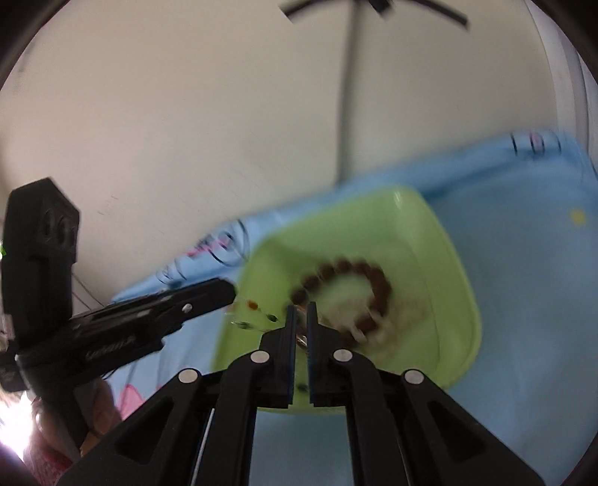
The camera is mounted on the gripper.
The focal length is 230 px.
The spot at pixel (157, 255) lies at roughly 372 mm from the camera.
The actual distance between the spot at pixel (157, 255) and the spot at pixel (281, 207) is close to 272 mm.
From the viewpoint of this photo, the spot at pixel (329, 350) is 85 mm away.
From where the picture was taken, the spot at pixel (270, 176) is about 257 mm away.
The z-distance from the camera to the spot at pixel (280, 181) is 261 mm.
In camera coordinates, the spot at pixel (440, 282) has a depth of 129 mm.
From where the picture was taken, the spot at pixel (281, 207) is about 274 mm away.
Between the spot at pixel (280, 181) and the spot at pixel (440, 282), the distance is 204 mm.
